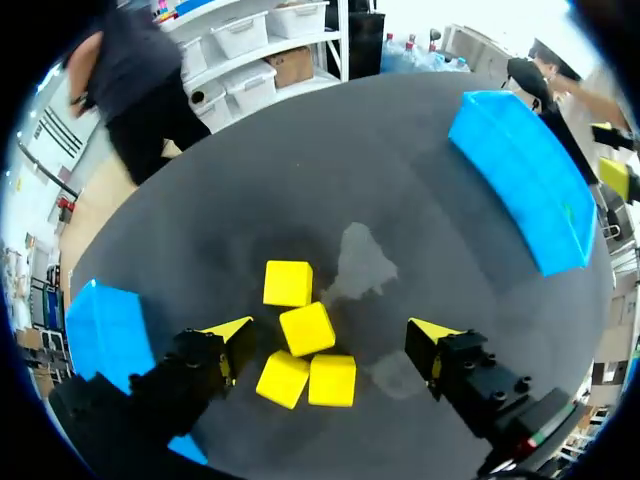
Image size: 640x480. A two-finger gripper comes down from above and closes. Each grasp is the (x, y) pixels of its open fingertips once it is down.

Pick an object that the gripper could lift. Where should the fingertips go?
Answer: [[257, 367], [363, 380]]

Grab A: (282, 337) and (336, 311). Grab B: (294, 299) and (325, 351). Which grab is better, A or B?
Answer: A

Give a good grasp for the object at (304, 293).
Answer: [[262, 317], [335, 293]]

